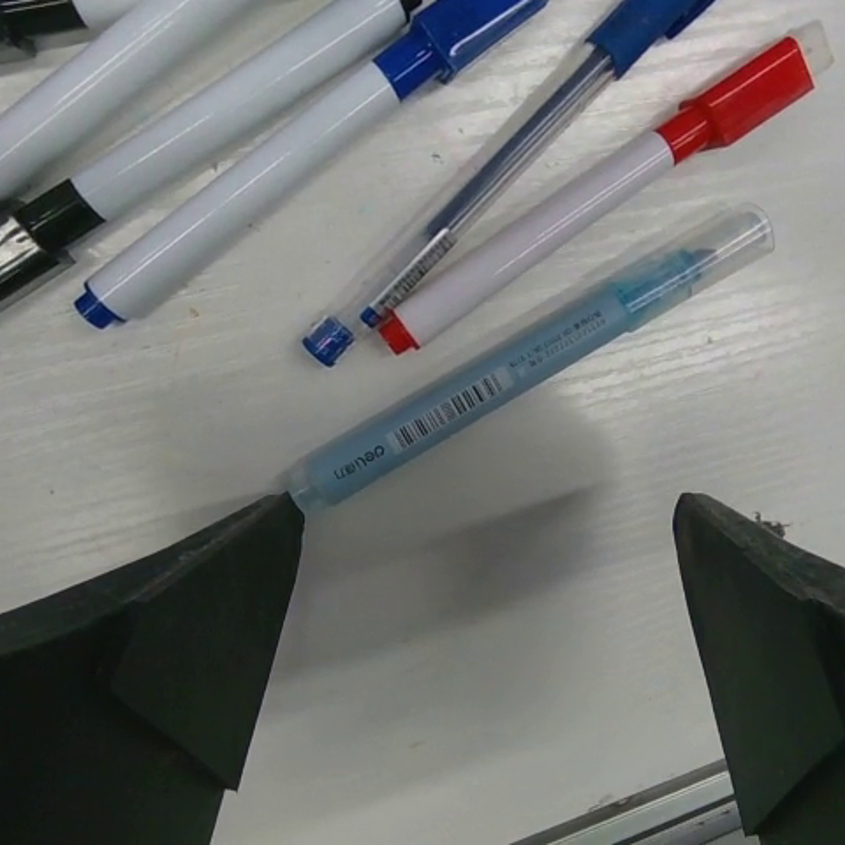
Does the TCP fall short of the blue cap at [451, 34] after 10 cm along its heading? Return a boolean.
False
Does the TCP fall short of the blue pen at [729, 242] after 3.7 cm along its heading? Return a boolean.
True
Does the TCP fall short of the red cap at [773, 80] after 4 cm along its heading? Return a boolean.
True
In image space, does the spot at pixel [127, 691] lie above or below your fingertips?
Below
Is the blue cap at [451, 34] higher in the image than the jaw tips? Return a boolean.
True
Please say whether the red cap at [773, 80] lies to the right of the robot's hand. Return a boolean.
True
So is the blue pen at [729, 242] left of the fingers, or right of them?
Right
